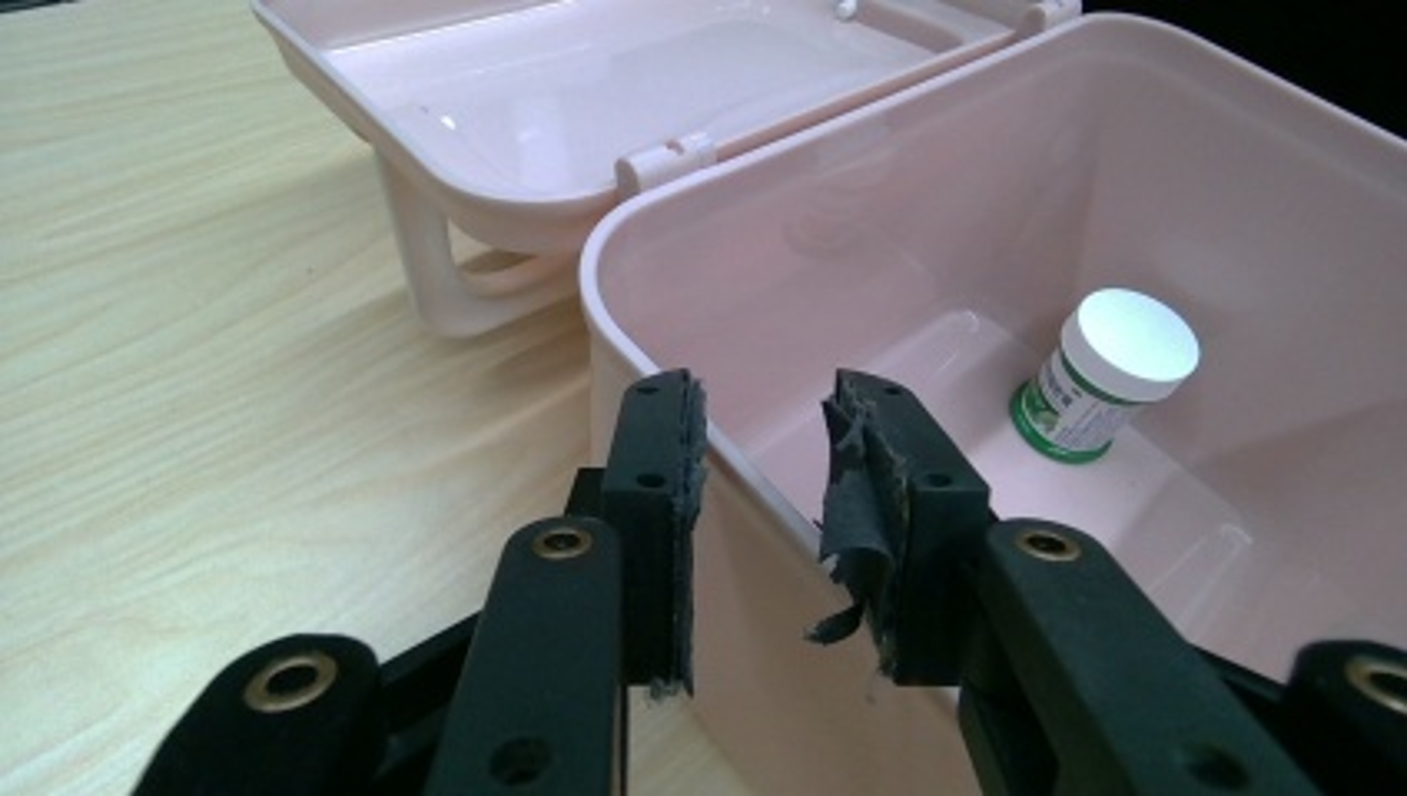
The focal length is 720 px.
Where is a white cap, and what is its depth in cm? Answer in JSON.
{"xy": [1126, 339], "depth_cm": 23.7}
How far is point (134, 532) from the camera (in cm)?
21.2
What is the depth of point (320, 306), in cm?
27.1
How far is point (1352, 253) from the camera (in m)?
0.21
